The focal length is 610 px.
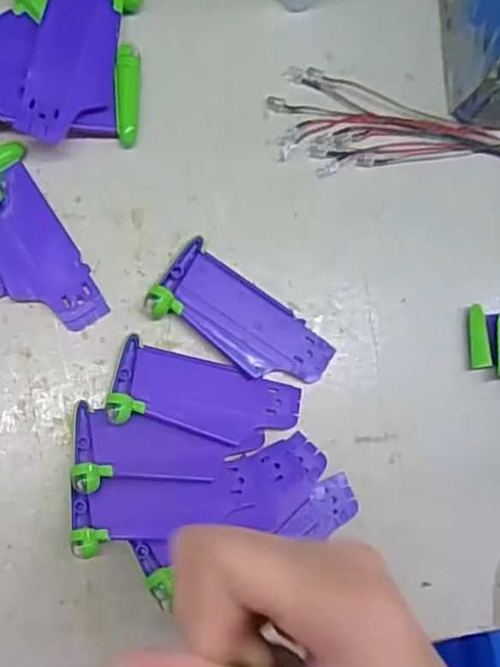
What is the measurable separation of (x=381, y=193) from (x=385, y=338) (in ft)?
0.237

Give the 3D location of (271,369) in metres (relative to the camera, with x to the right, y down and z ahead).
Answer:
(0.008, 0.021, 0.305)

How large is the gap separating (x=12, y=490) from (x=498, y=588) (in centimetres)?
24.7

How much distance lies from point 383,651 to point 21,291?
8.51 inches

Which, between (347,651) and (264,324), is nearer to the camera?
(347,651)

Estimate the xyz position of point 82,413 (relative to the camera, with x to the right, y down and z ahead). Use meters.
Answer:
(-0.079, 0.039, 0.276)

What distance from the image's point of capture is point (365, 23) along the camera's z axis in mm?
358

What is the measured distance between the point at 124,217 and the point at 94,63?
69 millimetres

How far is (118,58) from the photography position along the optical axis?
1.009 ft

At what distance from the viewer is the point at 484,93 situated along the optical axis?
33.8cm

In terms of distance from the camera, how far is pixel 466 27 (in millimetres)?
348

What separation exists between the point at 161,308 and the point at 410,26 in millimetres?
194

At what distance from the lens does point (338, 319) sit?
323mm

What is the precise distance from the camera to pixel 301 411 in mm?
307

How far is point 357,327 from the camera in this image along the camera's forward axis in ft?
1.063

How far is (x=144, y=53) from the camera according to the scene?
32.2 cm

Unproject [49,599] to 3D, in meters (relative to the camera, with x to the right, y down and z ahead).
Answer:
(-0.093, 0.126, 0.258)

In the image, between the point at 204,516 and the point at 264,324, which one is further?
the point at 264,324

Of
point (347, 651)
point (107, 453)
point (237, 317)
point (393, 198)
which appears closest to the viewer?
point (347, 651)

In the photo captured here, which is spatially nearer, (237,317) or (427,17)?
(237,317)

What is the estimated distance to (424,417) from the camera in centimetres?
32.4

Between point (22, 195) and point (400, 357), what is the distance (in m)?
0.199

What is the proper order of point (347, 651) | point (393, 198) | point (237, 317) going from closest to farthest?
1. point (347, 651)
2. point (237, 317)
3. point (393, 198)
